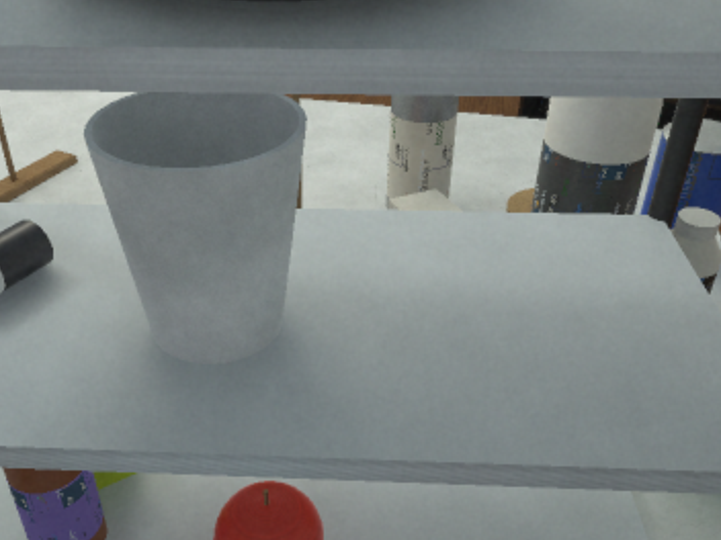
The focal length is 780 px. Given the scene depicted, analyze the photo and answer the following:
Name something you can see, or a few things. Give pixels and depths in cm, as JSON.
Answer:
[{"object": "cup", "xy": [203, 219], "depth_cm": 28.8}]

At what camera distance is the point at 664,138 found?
680 millimetres

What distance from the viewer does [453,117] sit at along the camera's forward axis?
0.74 metres

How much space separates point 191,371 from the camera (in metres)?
0.34

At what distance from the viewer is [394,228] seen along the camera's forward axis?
0.44 metres

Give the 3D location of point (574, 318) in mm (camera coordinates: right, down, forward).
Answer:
(101, 23, 376)

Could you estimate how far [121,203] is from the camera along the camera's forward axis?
293 mm

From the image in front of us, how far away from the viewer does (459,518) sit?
469 millimetres

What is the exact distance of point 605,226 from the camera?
1.470 ft

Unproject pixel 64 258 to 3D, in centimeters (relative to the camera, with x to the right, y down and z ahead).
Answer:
(-15.9, -0.6, 40.8)

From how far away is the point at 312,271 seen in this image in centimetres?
40.4
